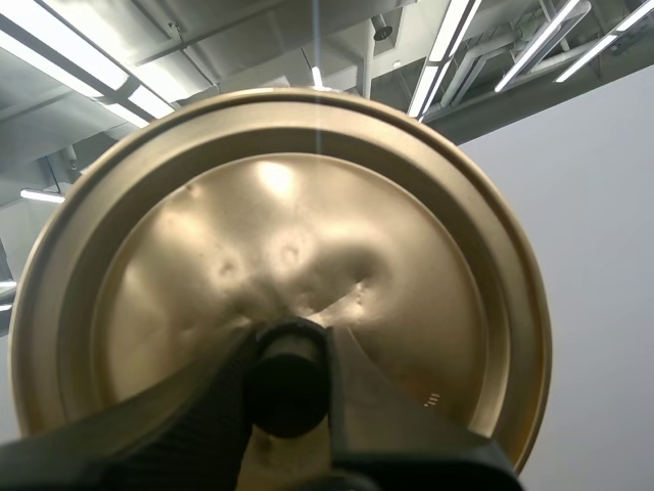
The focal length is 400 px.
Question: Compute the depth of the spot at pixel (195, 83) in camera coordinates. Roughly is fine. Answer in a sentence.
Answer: The camera is 2.8 m from the spot at pixel (195, 83).

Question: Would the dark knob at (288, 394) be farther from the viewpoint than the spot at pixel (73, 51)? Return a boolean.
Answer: False

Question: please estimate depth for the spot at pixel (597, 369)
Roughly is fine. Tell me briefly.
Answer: 0.5 m from the camera.

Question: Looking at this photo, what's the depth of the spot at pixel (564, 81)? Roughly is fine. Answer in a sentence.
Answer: I'd say 4.0 m.

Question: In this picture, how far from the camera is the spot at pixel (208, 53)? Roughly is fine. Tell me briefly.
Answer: About 2.6 m.

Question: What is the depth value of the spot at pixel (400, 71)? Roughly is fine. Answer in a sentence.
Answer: That's 3.9 m.

